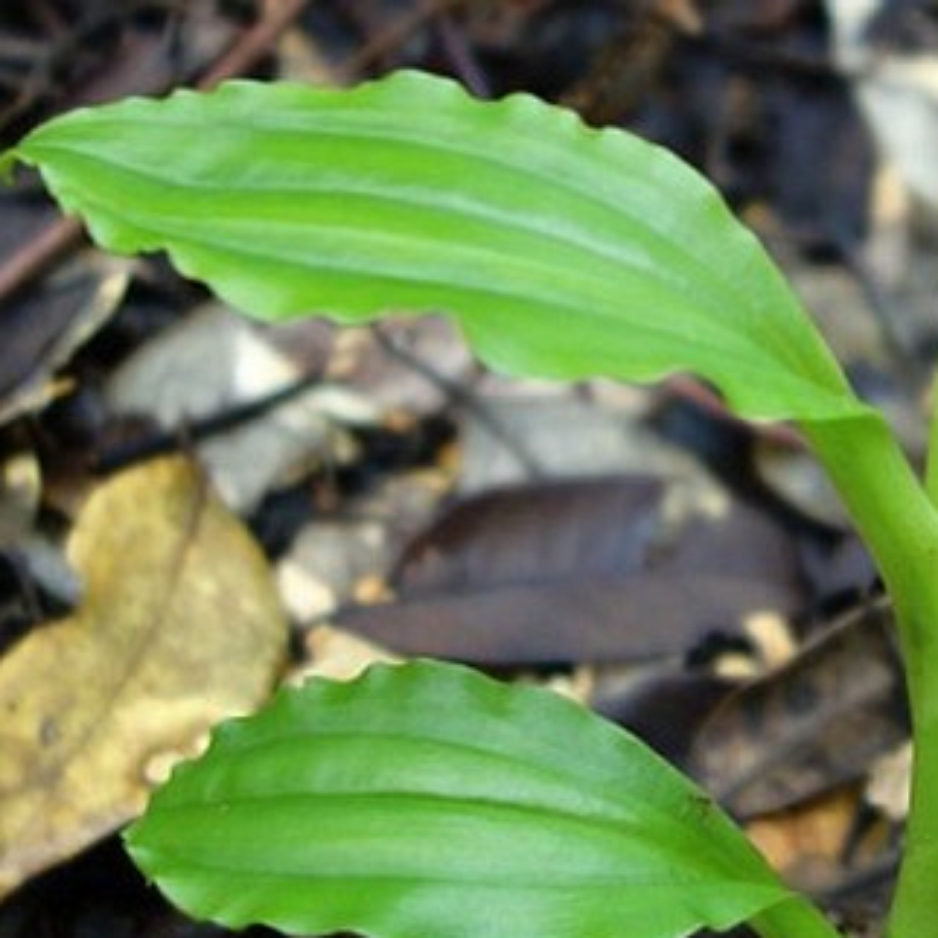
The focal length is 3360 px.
(1) Looking at this photo, what's the depth of the broad green leaf located at [450, 231]? [inches] Say it as you would aloud.
Solution: Thirteen inches
